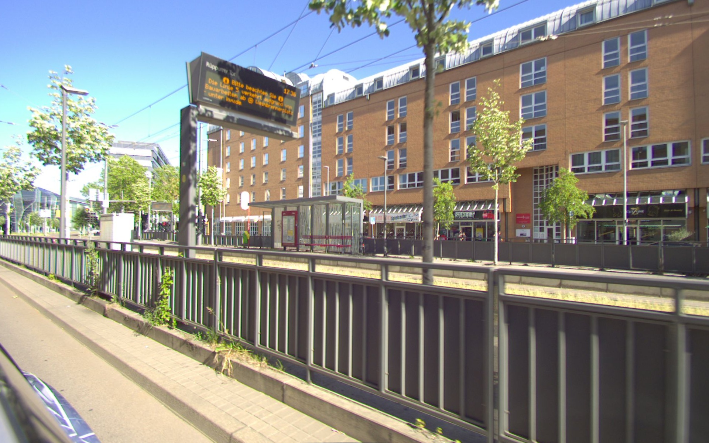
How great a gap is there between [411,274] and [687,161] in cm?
2616

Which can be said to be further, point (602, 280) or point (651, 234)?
point (651, 234)

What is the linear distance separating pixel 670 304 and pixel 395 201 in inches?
1323

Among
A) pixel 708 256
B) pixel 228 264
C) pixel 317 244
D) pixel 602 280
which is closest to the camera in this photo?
pixel 602 280

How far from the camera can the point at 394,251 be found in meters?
17.1

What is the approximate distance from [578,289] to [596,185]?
23477 millimetres

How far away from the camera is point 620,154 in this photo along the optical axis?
2741cm

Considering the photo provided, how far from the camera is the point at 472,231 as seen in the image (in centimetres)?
3557

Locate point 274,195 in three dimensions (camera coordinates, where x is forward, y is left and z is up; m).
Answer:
(55.21, 11.23, 3.66)

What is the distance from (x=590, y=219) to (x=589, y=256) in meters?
19.5

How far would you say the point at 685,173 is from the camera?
24862mm

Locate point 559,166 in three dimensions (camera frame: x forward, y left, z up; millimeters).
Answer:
(29934, -17099, 4221)

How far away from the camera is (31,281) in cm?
957

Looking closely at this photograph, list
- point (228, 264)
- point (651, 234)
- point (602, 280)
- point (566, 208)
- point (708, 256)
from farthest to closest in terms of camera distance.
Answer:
point (651, 234) > point (566, 208) > point (228, 264) > point (708, 256) > point (602, 280)

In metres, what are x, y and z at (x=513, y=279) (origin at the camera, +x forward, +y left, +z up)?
(10.33, -4.61, -1.61)

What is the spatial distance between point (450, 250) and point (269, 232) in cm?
4412

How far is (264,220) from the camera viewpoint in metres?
56.0

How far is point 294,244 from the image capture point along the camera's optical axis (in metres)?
21.2

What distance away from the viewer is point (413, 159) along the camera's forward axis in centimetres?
3922

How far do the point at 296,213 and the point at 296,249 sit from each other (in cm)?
205

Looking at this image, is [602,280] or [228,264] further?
[228,264]

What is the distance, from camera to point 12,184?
1846cm

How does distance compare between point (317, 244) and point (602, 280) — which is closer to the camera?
point (602, 280)
